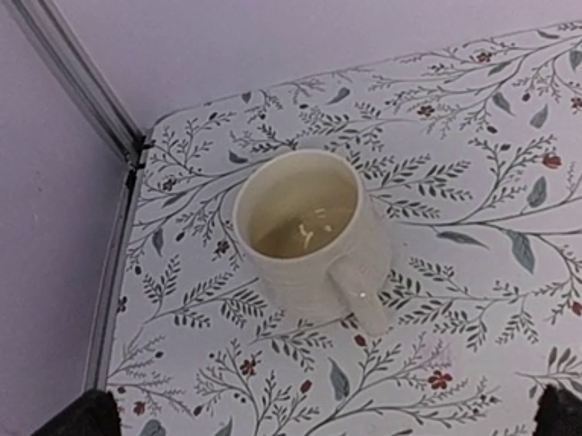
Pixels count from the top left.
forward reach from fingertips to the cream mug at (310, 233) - 28 cm
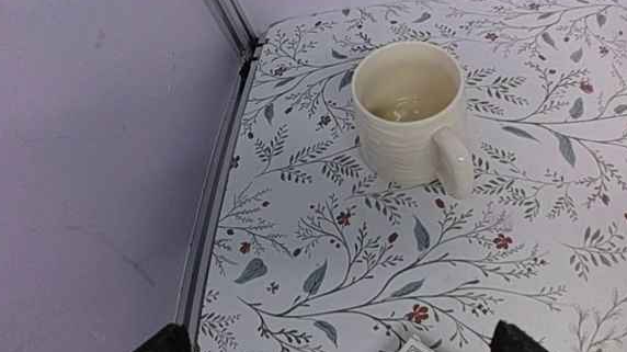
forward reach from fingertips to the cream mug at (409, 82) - 27 cm
